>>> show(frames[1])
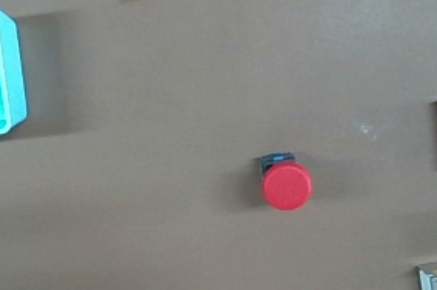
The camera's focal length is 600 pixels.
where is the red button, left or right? right
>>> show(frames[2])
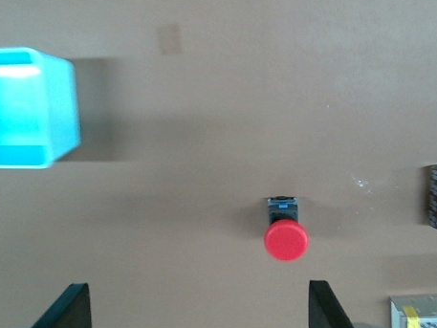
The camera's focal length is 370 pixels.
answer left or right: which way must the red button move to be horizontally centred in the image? left
